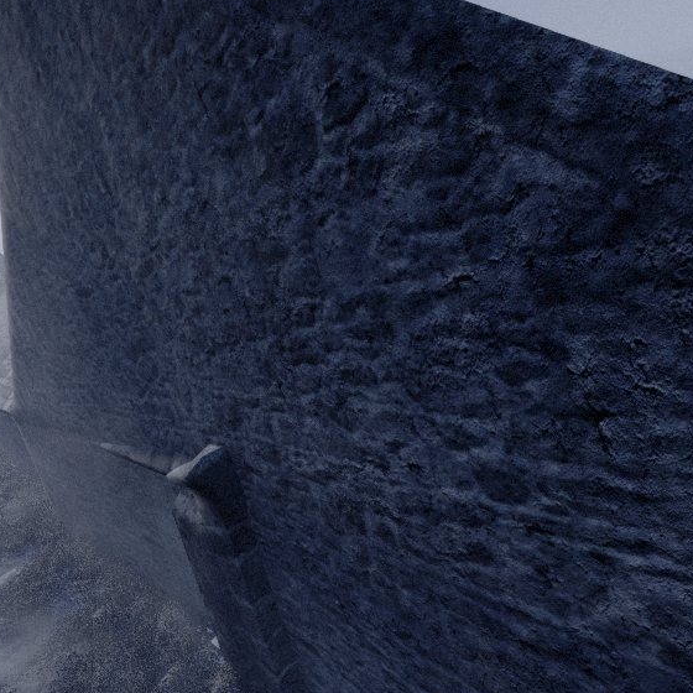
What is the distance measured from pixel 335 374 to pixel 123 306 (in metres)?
3.19

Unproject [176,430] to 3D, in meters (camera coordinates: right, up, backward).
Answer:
(-1.91, -0.93, -4.46)

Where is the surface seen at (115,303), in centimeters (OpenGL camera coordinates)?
(-262, 49, -443)

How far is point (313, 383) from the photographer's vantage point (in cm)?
251

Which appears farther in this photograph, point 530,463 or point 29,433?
point 29,433

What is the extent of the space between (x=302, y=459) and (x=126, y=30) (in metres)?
3.27

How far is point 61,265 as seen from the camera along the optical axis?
4964mm

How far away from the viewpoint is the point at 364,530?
2679mm

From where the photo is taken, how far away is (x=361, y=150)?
1.74 m

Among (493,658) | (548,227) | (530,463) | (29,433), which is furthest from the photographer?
(29,433)

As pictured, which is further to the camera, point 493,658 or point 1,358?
point 1,358

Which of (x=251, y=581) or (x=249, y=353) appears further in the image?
(x=251, y=581)

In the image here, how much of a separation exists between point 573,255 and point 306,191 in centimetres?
130

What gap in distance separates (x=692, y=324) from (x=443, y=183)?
0.94m

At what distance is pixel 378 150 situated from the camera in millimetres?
1687

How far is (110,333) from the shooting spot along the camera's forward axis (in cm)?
474

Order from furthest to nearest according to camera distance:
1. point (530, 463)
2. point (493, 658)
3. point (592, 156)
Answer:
point (493, 658) > point (530, 463) > point (592, 156)

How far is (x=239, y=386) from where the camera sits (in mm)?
3166

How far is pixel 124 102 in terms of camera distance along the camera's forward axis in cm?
297

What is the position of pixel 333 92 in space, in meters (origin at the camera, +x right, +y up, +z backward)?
(-0.06, 1.15, -1.74)

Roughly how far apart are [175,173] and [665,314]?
2.97 m

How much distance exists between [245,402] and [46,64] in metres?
3.84

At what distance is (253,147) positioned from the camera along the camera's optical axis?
86.3 inches
